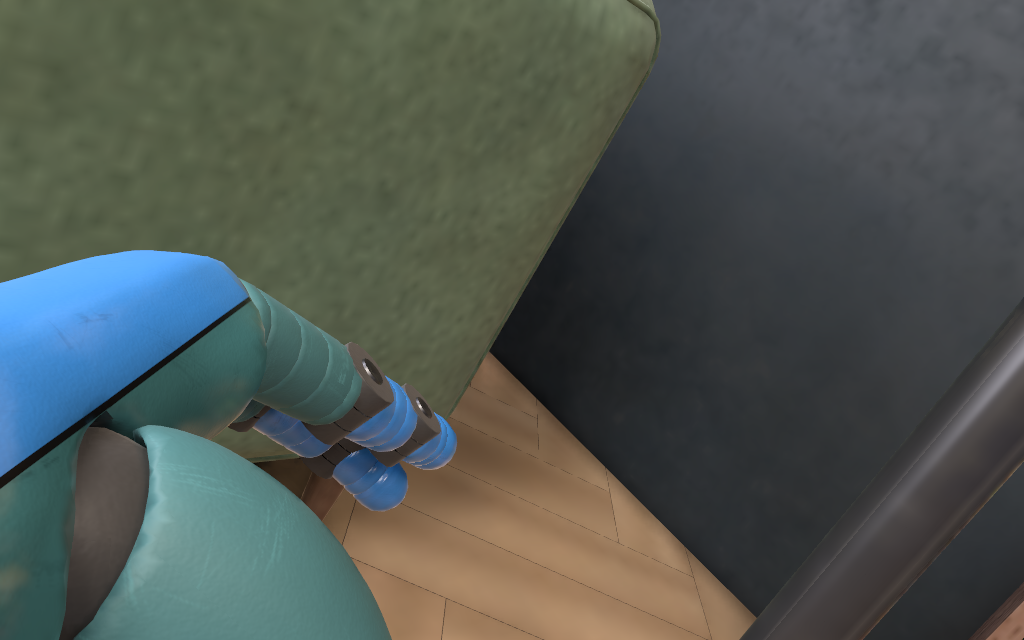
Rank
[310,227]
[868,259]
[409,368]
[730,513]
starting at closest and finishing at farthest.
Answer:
[310,227] → [409,368] → [868,259] → [730,513]

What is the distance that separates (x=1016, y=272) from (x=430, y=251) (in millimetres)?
728

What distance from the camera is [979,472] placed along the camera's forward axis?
18.8cm

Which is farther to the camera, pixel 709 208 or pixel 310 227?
pixel 709 208

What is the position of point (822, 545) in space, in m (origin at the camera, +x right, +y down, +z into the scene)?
(0.079, 0.058, 0.212)

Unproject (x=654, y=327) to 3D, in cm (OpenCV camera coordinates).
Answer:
(21.5, 1.1, 125.4)

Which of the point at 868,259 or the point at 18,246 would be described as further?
the point at 868,259

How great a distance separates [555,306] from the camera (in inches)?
53.98

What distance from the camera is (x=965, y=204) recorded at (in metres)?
0.997

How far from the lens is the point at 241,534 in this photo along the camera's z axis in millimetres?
81

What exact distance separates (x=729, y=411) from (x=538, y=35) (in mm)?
752

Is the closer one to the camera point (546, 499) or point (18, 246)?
point (18, 246)

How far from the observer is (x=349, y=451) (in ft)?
0.665

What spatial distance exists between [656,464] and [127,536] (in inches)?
47.57

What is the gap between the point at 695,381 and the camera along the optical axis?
3.964 ft

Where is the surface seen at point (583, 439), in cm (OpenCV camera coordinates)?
(11.4, 19.0, 132.6)

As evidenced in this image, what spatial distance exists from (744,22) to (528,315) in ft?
1.838

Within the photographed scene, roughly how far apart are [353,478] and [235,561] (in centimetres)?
12.7

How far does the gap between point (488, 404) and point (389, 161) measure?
777mm

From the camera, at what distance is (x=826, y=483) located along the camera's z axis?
1.086 metres

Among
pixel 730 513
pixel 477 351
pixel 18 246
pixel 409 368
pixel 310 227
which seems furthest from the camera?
pixel 730 513

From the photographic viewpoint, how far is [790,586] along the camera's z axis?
0.216 metres

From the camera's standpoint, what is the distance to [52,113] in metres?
0.388
